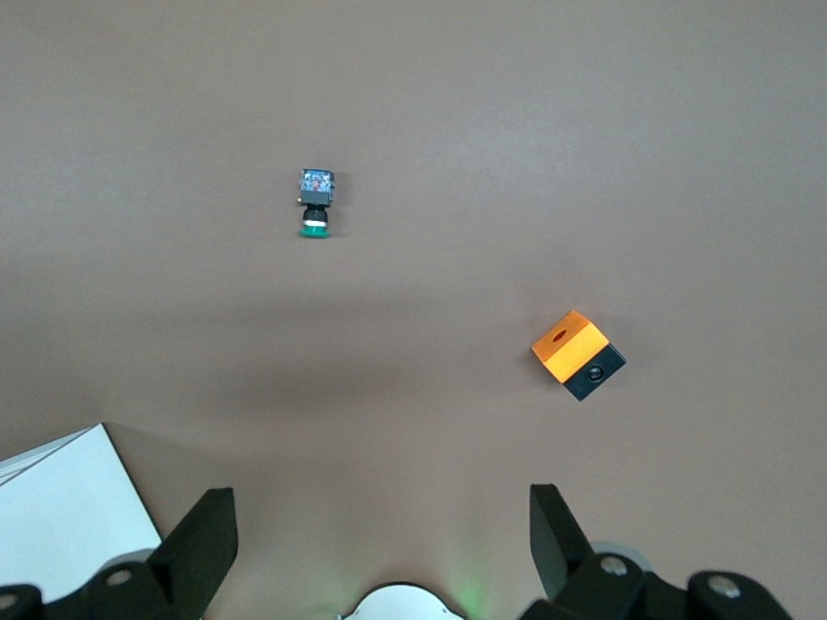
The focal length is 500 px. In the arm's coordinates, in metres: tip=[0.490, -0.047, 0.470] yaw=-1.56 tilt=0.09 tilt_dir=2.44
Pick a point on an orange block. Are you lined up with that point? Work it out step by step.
Orange block: pixel (573, 341)
Spot straight below the gripper: (425, 290)
Error right in the image: about 0.167 m
Error up in the image: about -0.049 m
Image right, in the arm's axes = (cos(yaw), sin(yaw)) = (cos(-1.56), sin(-1.56)) = (0.011, -1.000)
Image up, in the arm's axes = (-sin(yaw), cos(yaw)) = (1.000, 0.011)
Move = error right * image right + error up * image up = 0.167 * (0.011, -1.000) + (-0.049) * (1.000, 0.011) = (-0.047, -0.168) m
Goal = tip + move = (0.490, -0.047) + (-0.047, -0.168) = (0.443, -0.215) m
Distance to move = sqrt((-0.047)^2 + (-0.168)^2) = 0.174 m
Lined up (within 0.02 m)? 0.174 >= 0.02, so no
